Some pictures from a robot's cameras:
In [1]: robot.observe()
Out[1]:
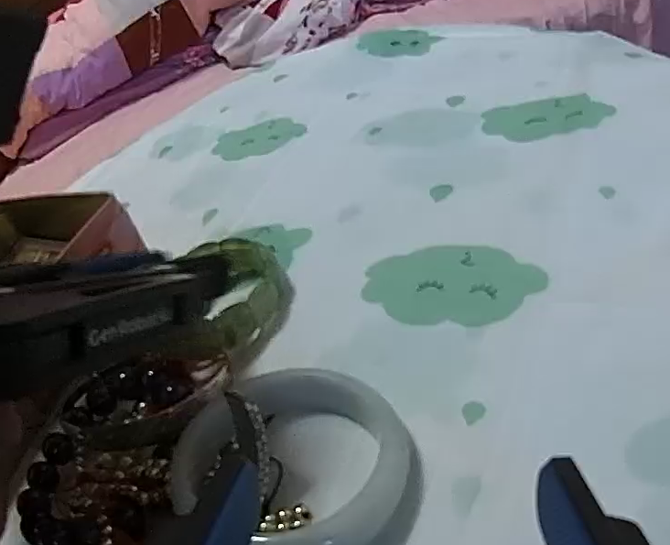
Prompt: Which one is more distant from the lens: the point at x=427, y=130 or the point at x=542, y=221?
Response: point at x=427, y=130

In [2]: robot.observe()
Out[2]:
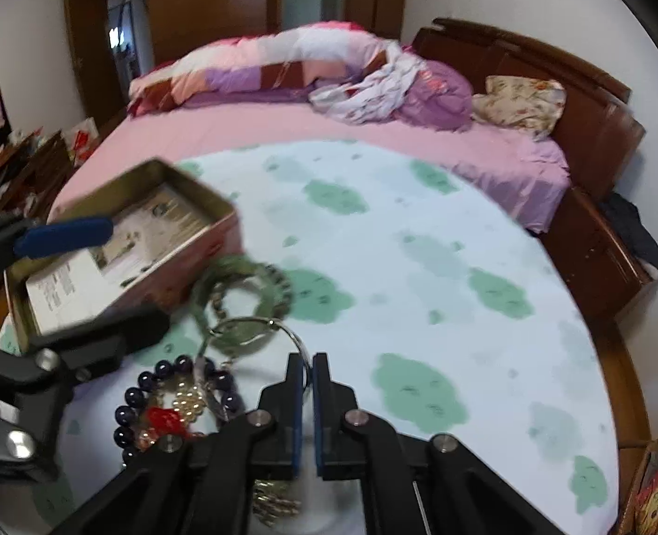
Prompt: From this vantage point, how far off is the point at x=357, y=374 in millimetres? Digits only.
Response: 167

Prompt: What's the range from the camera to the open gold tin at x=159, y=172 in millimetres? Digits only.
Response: 255

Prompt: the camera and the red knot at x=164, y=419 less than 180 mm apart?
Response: yes

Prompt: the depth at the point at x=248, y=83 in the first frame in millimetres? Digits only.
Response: 433

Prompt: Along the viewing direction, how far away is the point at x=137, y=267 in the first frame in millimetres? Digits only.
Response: 193

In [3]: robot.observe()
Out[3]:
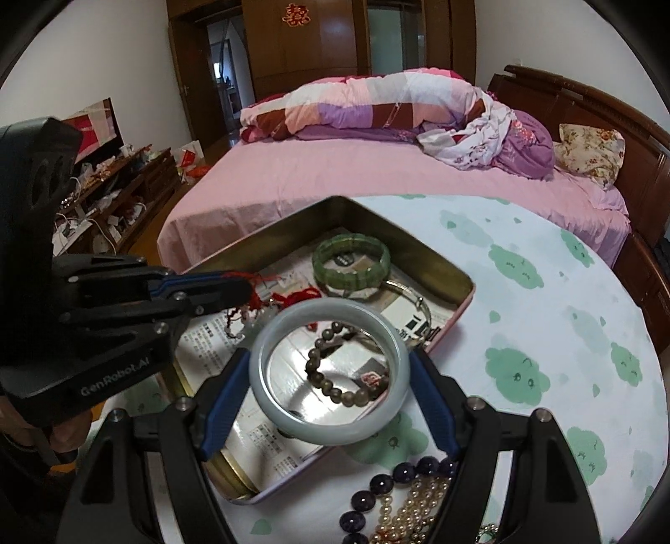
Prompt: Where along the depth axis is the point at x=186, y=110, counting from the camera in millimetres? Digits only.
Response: 2202

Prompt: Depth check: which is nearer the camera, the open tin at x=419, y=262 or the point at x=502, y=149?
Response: open tin at x=419, y=262

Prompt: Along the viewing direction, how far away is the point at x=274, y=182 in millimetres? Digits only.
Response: 688

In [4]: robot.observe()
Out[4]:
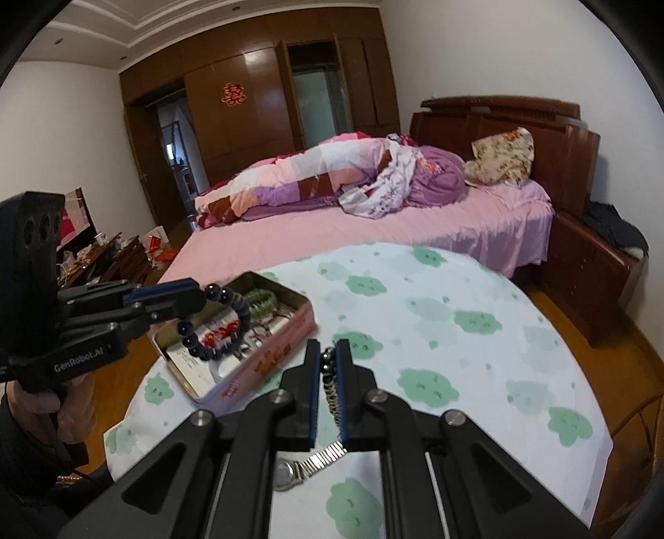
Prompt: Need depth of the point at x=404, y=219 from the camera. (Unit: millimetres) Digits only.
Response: 941

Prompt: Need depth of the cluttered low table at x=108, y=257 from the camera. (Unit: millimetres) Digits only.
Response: 1511

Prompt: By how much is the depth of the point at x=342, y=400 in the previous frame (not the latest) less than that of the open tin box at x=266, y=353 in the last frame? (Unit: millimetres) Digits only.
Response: 133

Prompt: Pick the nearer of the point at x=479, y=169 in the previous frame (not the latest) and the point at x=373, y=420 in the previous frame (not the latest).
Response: point at x=373, y=420 in the previous frame (not the latest)

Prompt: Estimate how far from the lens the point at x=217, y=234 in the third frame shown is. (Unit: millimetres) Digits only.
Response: 662

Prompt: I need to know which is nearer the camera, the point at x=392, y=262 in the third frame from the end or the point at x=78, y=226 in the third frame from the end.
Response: point at x=78, y=226 in the third frame from the end

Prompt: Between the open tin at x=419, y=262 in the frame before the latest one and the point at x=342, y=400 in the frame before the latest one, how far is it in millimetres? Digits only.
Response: 117

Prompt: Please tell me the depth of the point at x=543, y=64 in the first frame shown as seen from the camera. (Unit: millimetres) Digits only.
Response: 303

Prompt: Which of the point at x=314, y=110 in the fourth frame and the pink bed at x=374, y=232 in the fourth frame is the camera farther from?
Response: point at x=314, y=110 in the fourth frame

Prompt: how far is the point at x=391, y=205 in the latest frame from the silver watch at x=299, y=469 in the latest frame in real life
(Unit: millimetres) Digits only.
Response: 986

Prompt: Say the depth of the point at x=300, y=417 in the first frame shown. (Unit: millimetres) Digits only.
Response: 183

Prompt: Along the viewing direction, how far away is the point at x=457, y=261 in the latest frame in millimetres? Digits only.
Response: 390

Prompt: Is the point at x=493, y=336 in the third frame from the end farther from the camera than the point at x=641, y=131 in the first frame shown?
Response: no

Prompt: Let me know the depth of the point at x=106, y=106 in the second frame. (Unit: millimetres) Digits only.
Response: 2213

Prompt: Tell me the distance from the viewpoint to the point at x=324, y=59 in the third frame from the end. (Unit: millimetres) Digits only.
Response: 795

